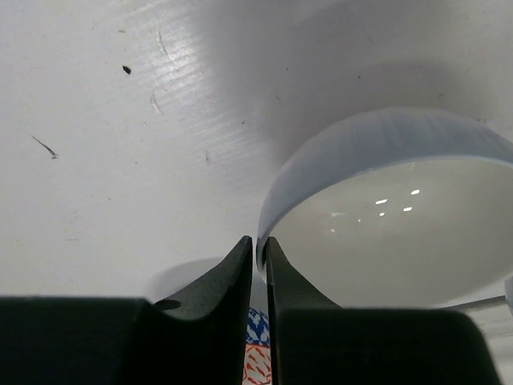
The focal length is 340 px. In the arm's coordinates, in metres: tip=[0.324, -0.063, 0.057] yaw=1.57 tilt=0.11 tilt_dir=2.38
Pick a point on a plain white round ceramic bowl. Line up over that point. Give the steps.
Plain white round ceramic bowl: at (406, 207)
Going straight down, the gripper lands at: (255, 168)
Offset right in the image ≈ 0.079 m
Offset up in the image ≈ -0.008 m
Image right, in the arm's axes = (cos(yaw), sin(yaw)) = (cos(1.57), sin(1.57)) = (0.001, 1.000)
Image up, in the arm's axes = (-sin(yaw), cos(yaw)) = (-1.000, 0.001)
Move = offset right × image right + offset up × image up = 0.079 × (0.001, 1.000) + (-0.008) × (-1.000, 0.001) = (0.008, 0.079) m
Goal = tip + move = (0.324, -0.063) + (0.008, 0.079) = (0.332, 0.016) m
Distance to move = √(0.008² + 0.079²) = 0.079 m
Lined up before moving (within 0.02 m)? 0.079 ≥ 0.02, so no
